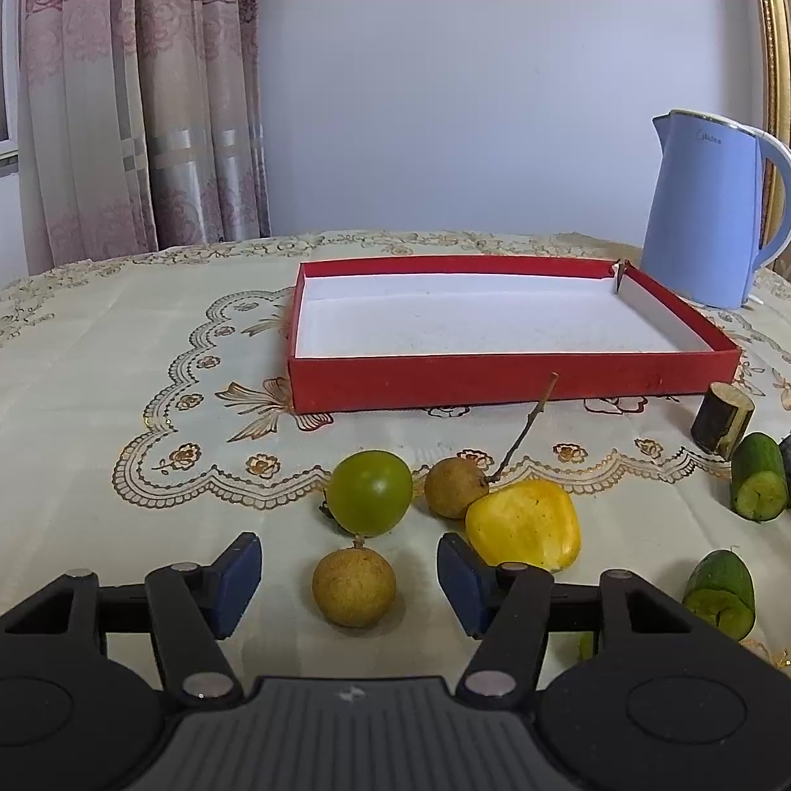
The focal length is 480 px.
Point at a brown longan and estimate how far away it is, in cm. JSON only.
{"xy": [354, 588], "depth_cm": 15.2}
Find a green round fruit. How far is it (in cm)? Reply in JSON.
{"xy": [370, 492], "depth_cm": 18.4}
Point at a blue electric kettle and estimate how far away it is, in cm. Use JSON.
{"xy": [707, 213], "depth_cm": 39.5}
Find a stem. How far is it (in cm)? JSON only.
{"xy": [521, 436], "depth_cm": 24.1}
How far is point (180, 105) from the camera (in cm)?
73.6
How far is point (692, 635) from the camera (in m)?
0.06
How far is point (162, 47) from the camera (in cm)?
64.4
